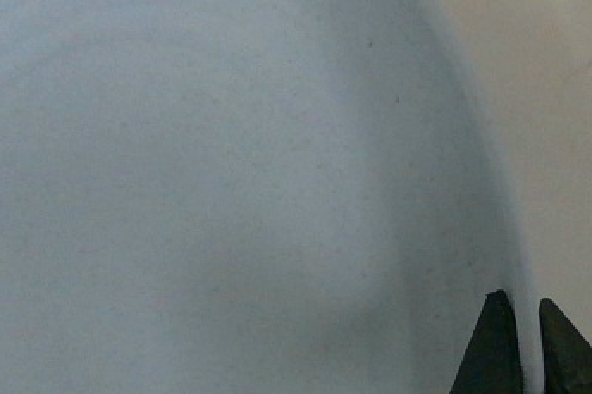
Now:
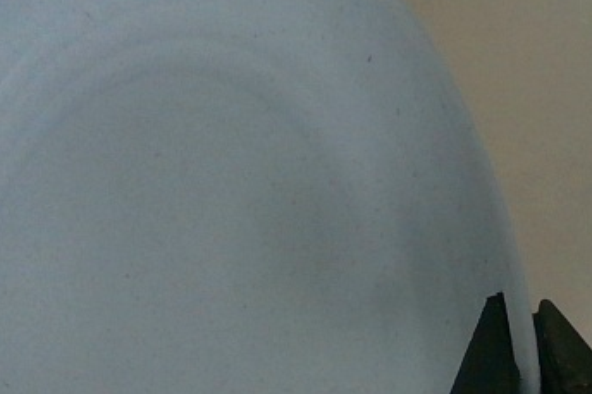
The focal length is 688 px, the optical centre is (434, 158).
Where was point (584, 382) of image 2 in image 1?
on the gripper
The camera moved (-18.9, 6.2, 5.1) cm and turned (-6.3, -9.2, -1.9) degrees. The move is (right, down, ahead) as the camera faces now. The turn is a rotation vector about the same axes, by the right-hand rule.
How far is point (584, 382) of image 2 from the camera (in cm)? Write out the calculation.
Same point in image 1: it moves with the camera, so can't triangulate
Estimated depth ≈ 8.0 cm
